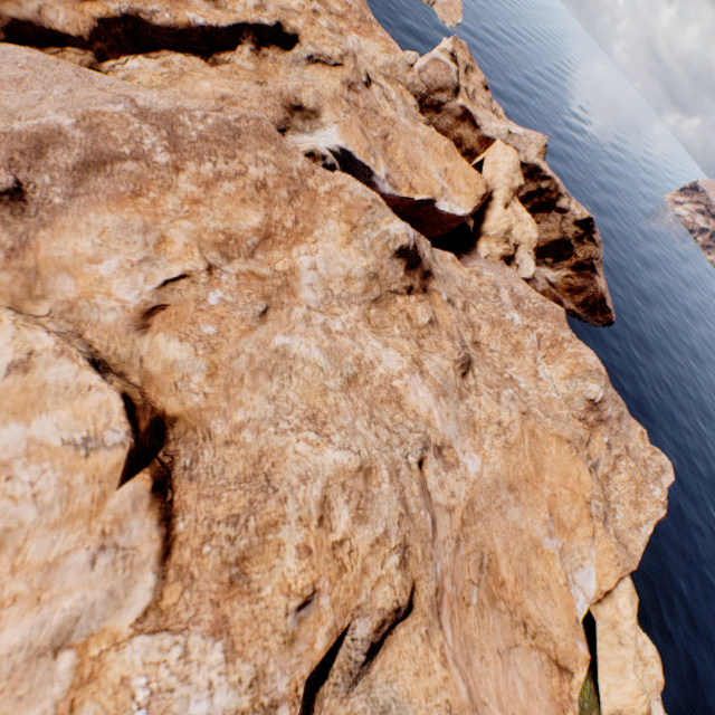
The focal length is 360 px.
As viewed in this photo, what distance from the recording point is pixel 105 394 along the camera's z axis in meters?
11.7

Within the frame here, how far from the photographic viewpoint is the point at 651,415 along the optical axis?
59.8m

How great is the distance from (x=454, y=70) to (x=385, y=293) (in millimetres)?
43329

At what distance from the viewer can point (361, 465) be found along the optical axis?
571 inches

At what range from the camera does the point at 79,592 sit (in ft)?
32.1

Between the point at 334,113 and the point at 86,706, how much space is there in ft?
107

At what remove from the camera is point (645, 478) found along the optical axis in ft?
120

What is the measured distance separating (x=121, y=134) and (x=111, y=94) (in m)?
3.67

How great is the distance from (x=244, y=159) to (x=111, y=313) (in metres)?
11.5

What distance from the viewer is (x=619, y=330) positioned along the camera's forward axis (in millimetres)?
67938

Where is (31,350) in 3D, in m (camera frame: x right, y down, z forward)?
(-10.45, -0.23, 11.48)

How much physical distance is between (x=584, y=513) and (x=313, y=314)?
2056 cm

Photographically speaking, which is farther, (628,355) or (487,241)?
(628,355)

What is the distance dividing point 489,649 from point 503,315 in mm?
23069

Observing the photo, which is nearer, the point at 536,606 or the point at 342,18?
the point at 536,606

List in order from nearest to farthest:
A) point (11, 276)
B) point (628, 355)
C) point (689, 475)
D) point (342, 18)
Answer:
1. point (11, 276)
2. point (342, 18)
3. point (689, 475)
4. point (628, 355)

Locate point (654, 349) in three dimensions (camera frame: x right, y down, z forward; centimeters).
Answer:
(6077, -172, 7325)

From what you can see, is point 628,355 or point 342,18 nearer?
point 342,18

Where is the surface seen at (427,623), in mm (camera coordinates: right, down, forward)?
(2730, 10417, 13977)

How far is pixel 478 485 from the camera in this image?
62.5ft

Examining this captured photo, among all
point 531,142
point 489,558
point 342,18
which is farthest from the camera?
point 531,142

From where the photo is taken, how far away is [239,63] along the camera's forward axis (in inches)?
1075

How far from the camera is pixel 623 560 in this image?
31.0 meters
